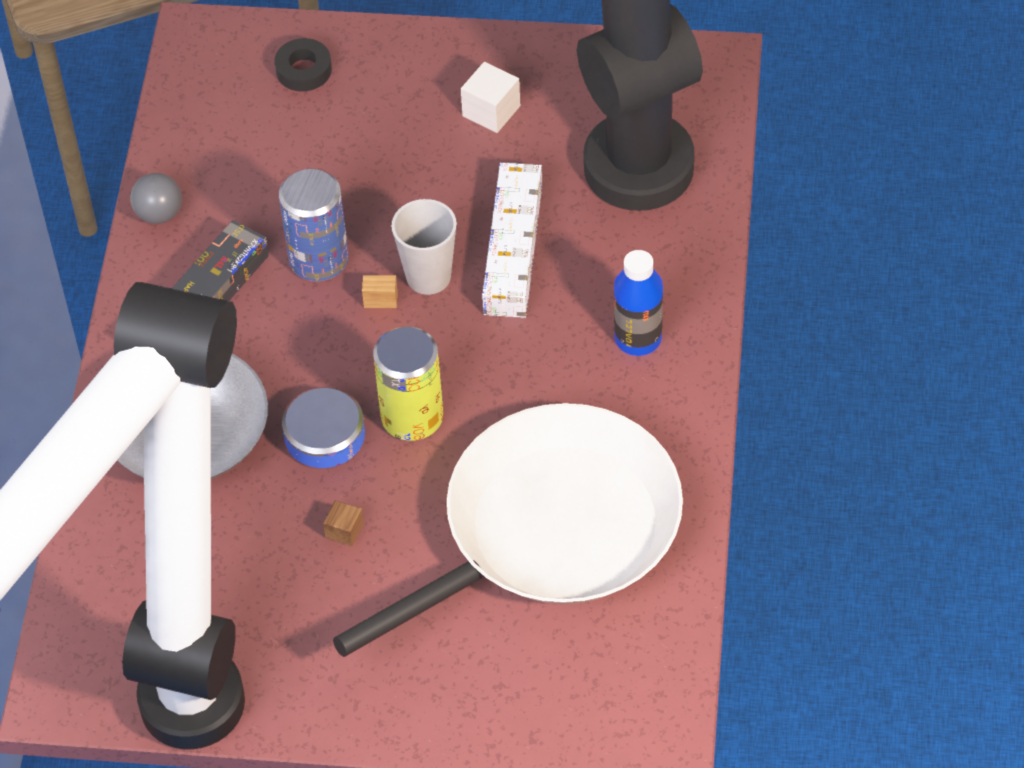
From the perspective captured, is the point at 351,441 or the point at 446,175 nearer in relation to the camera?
the point at 351,441

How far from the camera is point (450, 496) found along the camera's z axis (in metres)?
3.026

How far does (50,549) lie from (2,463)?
0.708 m

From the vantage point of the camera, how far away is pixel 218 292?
3.202 metres

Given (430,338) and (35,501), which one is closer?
(35,501)

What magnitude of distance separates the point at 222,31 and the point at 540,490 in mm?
746

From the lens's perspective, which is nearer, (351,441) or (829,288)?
(351,441)

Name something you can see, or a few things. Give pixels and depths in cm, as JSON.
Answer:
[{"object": "block", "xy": [343, 523], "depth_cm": 302.9}, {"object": "pan", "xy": [550, 512], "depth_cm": 306.0}]

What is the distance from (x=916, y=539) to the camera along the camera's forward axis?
4095 millimetres

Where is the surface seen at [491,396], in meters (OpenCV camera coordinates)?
(-0.022, 0.013, 3.151)

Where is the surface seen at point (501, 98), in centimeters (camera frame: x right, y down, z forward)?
(-1.2, -32.0, 332.6)

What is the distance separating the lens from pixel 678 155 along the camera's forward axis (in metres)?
3.287

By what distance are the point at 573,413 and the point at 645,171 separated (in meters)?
0.331

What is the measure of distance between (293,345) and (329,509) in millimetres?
216

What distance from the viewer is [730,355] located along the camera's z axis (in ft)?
10.405

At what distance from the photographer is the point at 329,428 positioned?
10.141 ft

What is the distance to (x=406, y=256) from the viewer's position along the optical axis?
3.173m

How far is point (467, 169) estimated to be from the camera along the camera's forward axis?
333.0 cm
